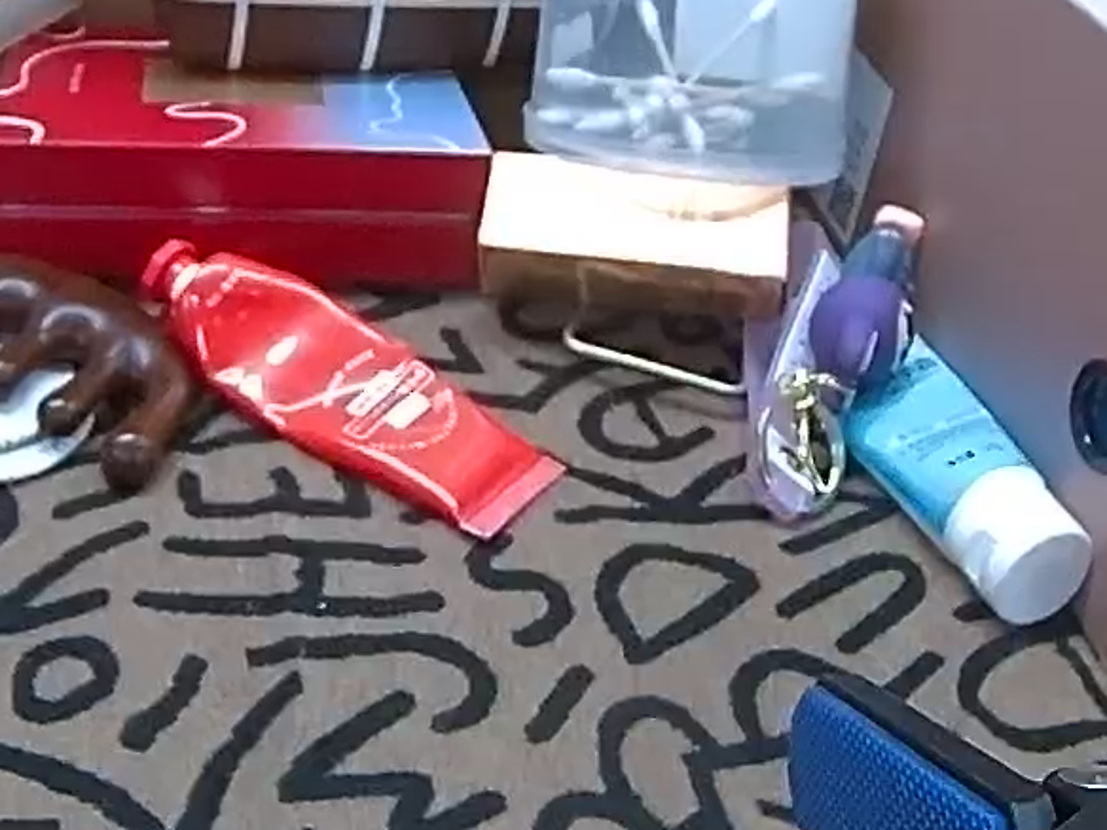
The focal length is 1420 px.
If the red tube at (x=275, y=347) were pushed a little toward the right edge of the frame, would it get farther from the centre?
no
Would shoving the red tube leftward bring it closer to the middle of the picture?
no
